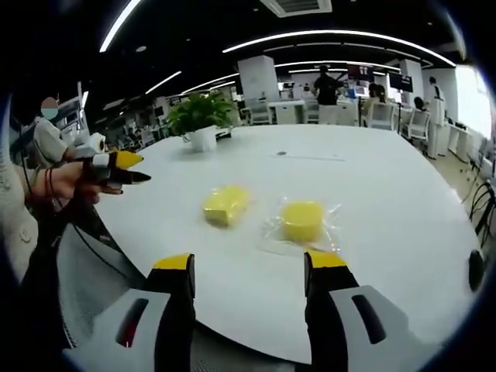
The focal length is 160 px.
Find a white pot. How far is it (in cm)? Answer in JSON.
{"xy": [202, 139], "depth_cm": 82.8}
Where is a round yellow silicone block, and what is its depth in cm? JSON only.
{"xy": [302, 216], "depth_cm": 27.2}
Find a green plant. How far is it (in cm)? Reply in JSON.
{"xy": [200, 112], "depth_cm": 74.6}
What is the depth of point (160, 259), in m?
0.278
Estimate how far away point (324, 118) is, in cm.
254.2
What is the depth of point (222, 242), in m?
0.302
